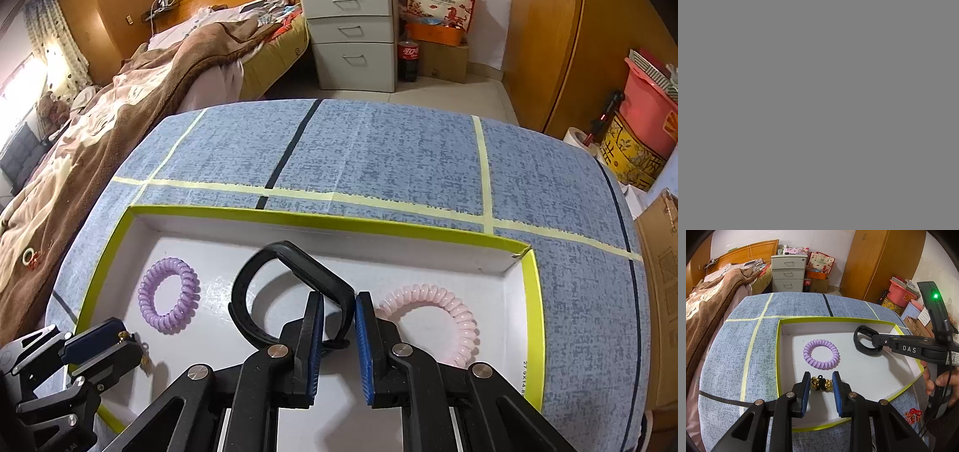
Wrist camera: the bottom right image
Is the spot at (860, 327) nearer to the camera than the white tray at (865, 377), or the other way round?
The white tray at (865, 377)
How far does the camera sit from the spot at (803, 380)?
Approximately 96 millimeters
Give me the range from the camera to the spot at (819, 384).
Approximately 121 millimeters
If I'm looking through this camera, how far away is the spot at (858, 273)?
Approximately 930 millimeters
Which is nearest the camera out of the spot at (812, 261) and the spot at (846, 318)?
The spot at (846, 318)
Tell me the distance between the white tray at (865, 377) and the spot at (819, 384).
Approximately 77 millimeters
